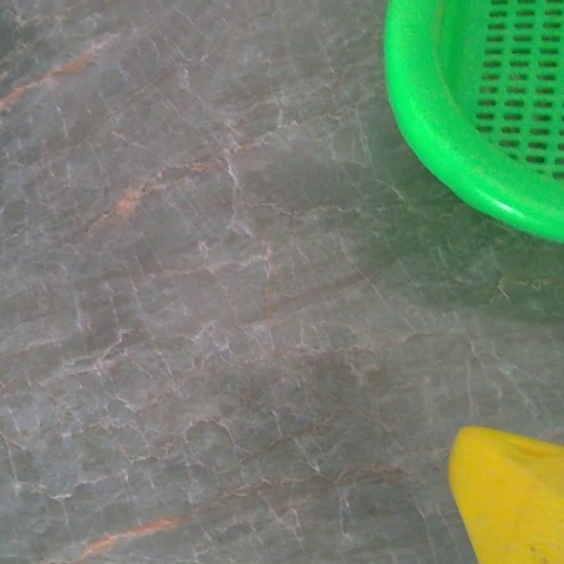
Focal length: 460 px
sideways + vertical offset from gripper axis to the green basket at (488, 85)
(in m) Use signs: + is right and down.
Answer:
0.129, -0.060
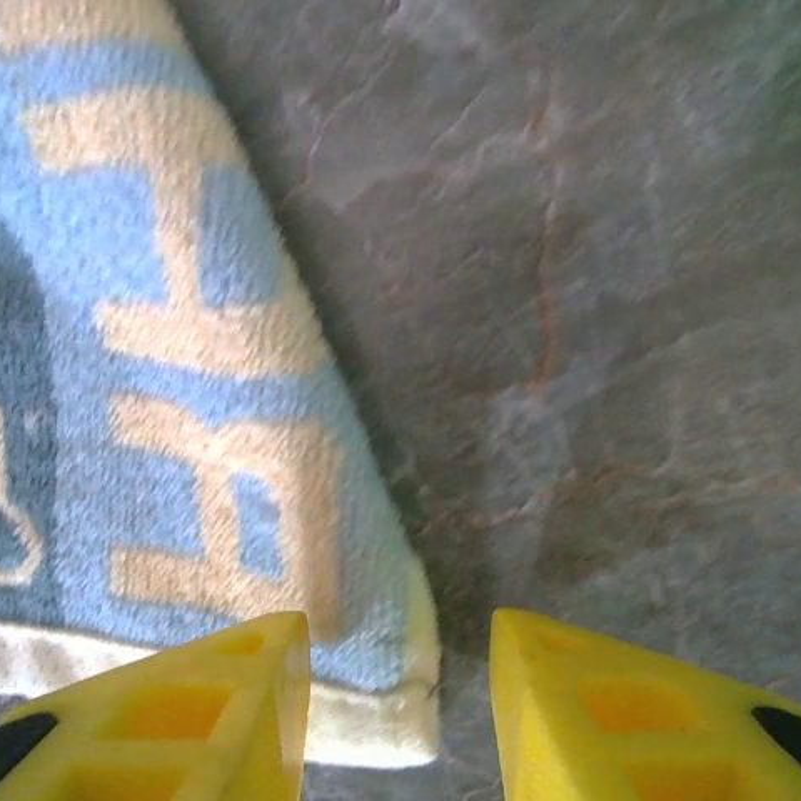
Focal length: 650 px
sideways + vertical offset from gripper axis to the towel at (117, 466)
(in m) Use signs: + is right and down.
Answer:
-0.044, -0.018
